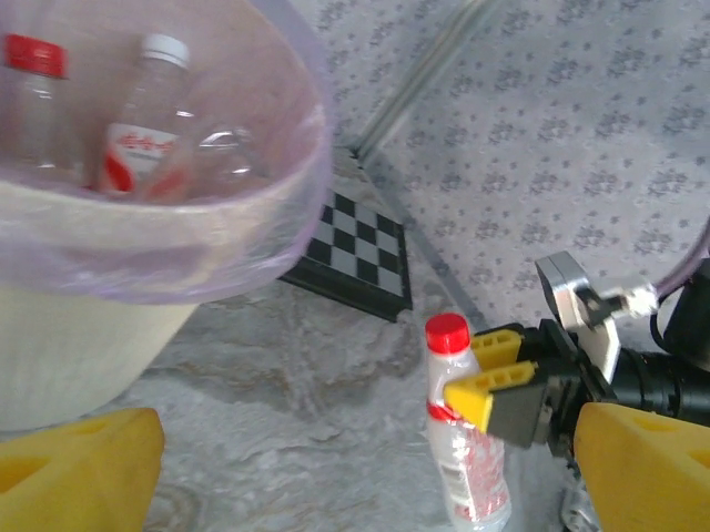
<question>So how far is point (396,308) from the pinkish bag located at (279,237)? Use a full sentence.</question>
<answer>As the crow flies, point (396,308) to the pinkish bag located at (279,237) is 448 millimeters.</answer>
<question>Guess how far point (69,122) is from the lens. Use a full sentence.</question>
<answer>The depth of point (69,122) is 289 millimeters.</answer>
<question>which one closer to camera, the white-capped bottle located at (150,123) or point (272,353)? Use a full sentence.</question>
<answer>Looking at the white-capped bottle located at (150,123) and point (272,353), the camera sits closer to the white-capped bottle located at (150,123).</answer>
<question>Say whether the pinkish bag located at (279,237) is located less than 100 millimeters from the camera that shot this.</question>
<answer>No.</answer>
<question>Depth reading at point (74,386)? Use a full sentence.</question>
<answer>The range from the camera to point (74,386) is 289 millimeters.</answer>
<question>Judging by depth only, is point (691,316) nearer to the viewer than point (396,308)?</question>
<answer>Yes.</answer>
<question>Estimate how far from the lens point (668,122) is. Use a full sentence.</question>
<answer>The scene depth at point (668,122) is 601 millimeters.</answer>
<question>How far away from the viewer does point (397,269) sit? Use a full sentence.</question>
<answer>From the lens, point (397,269) is about 671 millimeters away.</answer>
